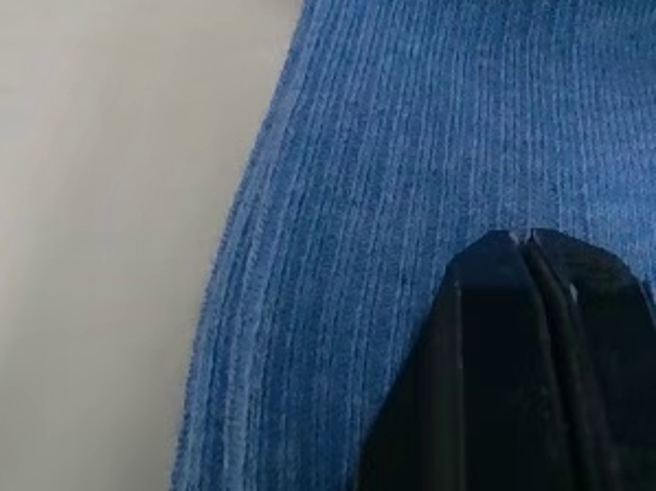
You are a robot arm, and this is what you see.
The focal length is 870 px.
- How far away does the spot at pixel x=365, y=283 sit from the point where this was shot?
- ~0.092 m.
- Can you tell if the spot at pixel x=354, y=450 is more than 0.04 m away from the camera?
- Yes.
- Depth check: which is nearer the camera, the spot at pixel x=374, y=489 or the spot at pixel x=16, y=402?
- The spot at pixel x=374, y=489.
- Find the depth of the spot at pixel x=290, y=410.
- ~0.083 m.
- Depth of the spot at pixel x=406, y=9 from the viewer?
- ~0.107 m.
